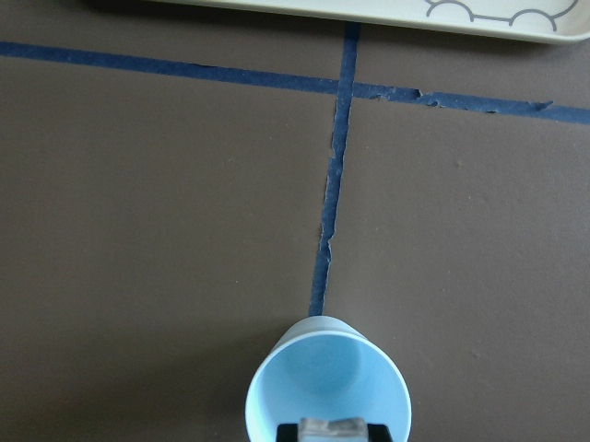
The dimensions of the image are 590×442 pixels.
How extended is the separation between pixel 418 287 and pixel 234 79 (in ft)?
0.60

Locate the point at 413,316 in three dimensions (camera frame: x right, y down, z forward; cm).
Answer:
(7.7, 6.4, 28.0)

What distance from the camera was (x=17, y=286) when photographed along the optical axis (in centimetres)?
28.7

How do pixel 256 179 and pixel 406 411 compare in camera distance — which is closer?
pixel 406 411

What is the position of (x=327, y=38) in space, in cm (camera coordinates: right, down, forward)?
(2.1, -12.1, 28.3)

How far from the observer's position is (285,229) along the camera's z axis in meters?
0.28

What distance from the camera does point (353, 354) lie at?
0.27 metres

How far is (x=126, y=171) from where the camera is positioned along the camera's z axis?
286 millimetres

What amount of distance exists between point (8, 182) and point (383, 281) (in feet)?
0.86

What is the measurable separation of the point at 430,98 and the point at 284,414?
0.721ft

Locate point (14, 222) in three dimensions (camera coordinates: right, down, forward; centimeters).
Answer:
(-19.1, 0.2, 28.8)

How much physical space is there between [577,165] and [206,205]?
0.24 meters

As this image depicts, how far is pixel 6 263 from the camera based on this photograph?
0.29 m

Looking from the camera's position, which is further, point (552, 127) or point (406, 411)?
point (552, 127)

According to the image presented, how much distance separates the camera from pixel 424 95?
0.921 ft

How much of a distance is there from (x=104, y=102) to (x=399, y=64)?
0.20 meters

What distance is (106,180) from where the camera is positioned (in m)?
0.29

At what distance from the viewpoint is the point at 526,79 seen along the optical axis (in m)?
0.28

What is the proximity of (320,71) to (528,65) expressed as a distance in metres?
0.14

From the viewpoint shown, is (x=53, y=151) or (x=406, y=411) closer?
(x=406, y=411)

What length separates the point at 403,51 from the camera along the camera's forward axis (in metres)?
0.28
